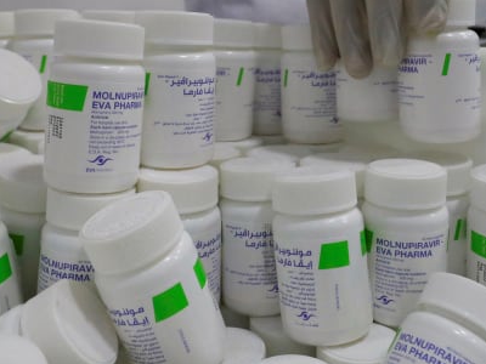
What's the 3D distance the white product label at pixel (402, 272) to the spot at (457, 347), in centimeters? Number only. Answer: 6.9
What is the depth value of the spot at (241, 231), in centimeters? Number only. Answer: 42.1
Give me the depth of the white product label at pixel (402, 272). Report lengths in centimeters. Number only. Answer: 39.9
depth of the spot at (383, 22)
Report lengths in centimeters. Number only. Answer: 43.7
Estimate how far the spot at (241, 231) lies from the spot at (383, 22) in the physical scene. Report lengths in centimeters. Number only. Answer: 14.6
